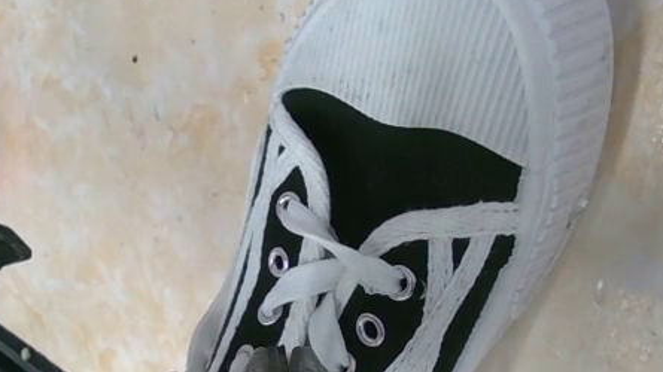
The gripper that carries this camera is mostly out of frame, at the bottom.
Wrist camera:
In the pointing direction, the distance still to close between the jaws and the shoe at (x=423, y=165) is 37 mm.
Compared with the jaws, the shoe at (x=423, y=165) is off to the right.
